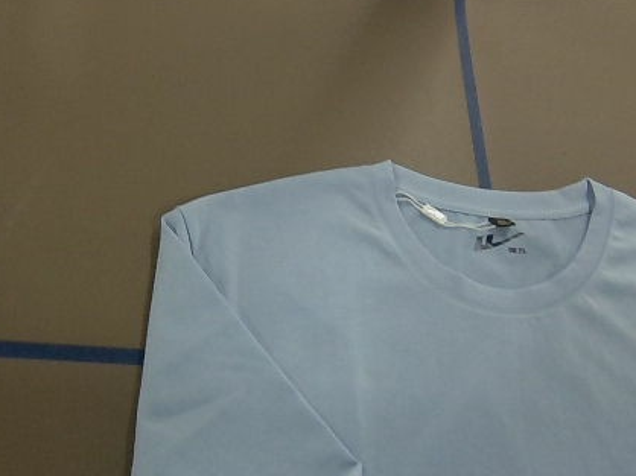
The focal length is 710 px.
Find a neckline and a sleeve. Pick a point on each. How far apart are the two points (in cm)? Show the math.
Neckline: pixel (586, 196), depth ≈ 55.0 cm
Sleeve: pixel (238, 458), depth ≈ 41.5 cm
Difference in the image plane ≈ 31.3 cm
Depth difference = 55.0 − 41.5 = 13.5 cm
Straight-line distance = √(difference in the image plane² + depth difference²) = √(31.3² + 13.5²) = 34.1 cm
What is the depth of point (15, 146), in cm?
47.3
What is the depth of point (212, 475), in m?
0.41
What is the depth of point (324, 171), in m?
0.51
